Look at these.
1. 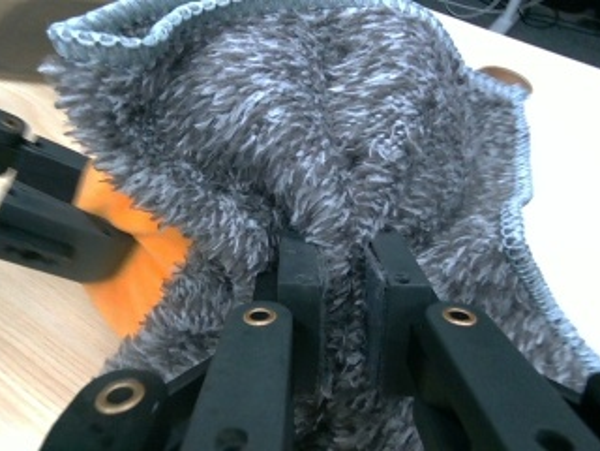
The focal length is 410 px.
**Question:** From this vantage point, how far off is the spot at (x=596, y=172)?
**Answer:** Approximately 29.4 cm

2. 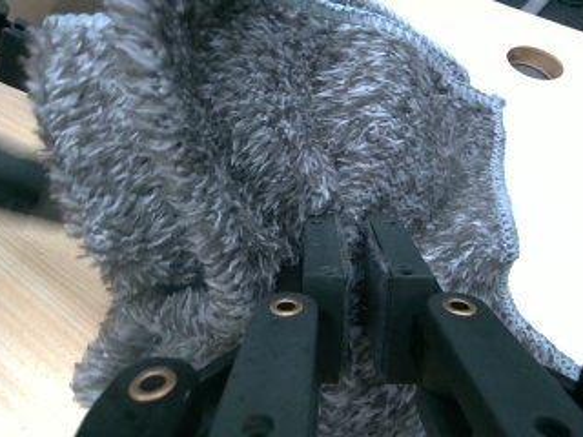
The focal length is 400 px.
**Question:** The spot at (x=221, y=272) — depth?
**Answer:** Approximately 9.0 cm

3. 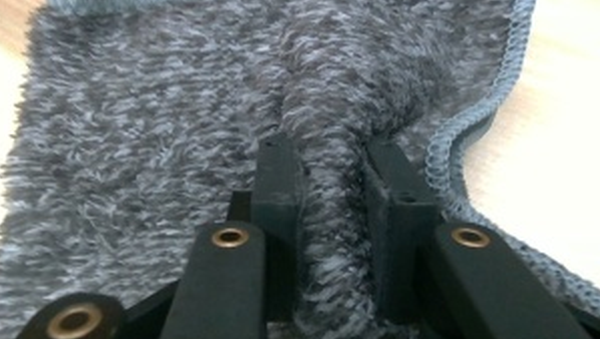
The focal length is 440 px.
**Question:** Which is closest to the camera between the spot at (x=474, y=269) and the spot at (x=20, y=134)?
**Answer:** The spot at (x=474, y=269)

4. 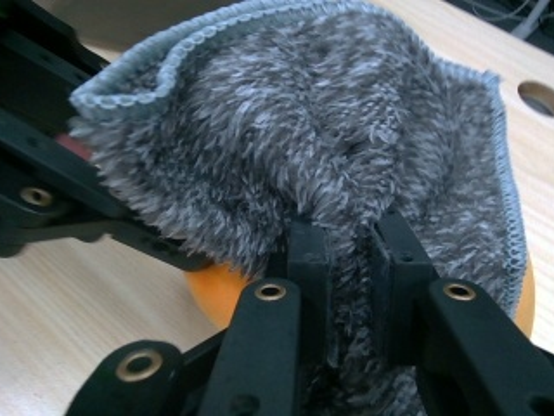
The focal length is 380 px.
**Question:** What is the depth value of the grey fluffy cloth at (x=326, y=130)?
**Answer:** Approximately 10.6 cm

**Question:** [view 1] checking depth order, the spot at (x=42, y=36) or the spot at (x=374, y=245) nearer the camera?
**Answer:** The spot at (x=374, y=245)

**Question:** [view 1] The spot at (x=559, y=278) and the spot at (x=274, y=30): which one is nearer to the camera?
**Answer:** The spot at (x=274, y=30)

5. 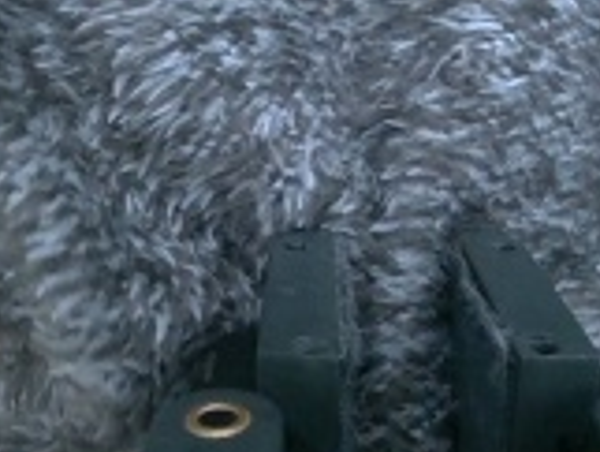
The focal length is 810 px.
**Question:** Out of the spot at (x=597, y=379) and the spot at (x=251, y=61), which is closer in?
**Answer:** The spot at (x=597, y=379)

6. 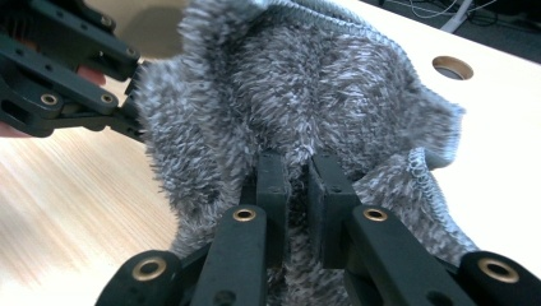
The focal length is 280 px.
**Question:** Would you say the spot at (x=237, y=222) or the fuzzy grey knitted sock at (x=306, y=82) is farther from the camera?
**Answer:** The fuzzy grey knitted sock at (x=306, y=82)

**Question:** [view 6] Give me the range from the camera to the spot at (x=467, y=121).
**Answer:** Approximately 29.4 cm

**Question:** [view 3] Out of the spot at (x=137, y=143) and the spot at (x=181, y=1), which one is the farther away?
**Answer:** The spot at (x=181, y=1)

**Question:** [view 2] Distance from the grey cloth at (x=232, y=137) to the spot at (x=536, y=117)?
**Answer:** Approximately 29.6 cm

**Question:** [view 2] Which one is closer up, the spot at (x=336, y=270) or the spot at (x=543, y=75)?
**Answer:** The spot at (x=336, y=270)

